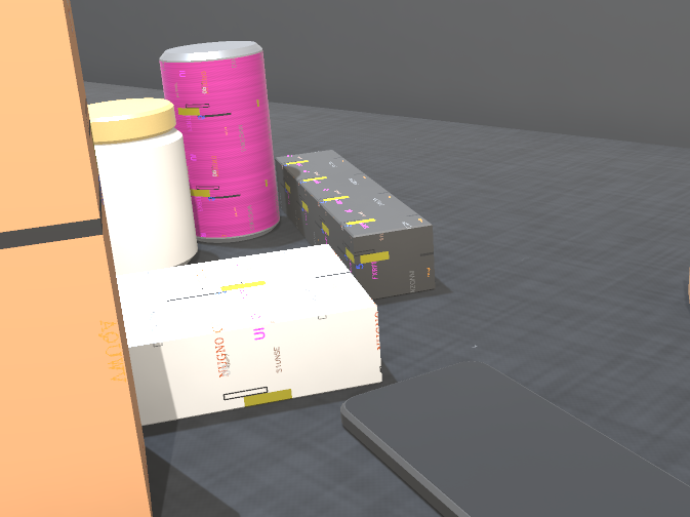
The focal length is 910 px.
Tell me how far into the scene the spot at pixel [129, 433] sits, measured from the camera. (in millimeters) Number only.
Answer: 281
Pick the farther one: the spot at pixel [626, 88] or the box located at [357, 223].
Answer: spot at pixel [626, 88]
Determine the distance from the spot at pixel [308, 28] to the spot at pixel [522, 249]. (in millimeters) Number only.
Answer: 560
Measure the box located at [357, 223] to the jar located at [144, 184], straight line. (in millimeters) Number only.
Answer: 126
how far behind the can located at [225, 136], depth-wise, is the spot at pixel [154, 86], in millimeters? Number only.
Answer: 711
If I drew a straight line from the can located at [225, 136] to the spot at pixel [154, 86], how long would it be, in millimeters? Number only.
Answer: 755
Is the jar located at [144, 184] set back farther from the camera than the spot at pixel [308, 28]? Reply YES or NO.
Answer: NO
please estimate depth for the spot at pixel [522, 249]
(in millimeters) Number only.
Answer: 538
